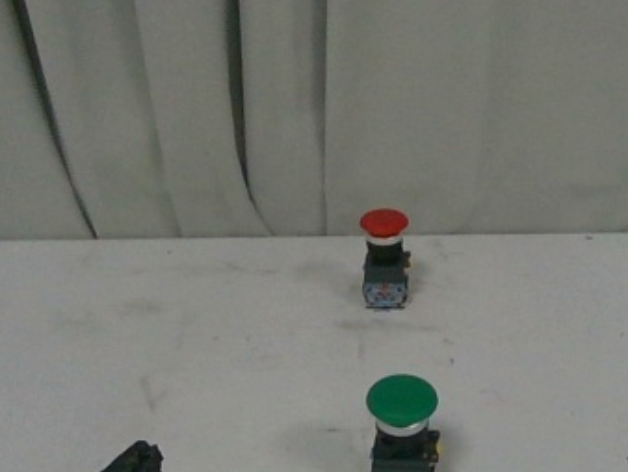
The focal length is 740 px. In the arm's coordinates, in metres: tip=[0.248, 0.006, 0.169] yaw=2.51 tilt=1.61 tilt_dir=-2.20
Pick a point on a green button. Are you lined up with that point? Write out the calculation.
Green button: at (402, 400)
Where the gripper would land if lowered vertically: below the picture
Offset right in the picture: about 0.002 m
Offset up in the picture: about 0.243 m
Picture right, in the arm's axes = (cos(yaw), sin(yaw)) = (cos(2.51), sin(2.51)) = (-0.807, 0.590)
Picture up, in the arm's axes = (-sin(yaw), cos(yaw)) = (-0.590, -0.807)
Move = offset right * picture right + offset up * picture up = 0.002 * (-0.807, 0.590) + 0.243 * (-0.590, -0.807) = (-0.145, -0.195) m
Target = tip + move = (0.248, 0.006) + (-0.145, -0.195) = (0.103, -0.189) m
Distance to move = sqrt((-0.145)^2 + (-0.195)^2) = 0.243 m
Lined up (within 0.02 m)? 0.243 >= 0.02, so no
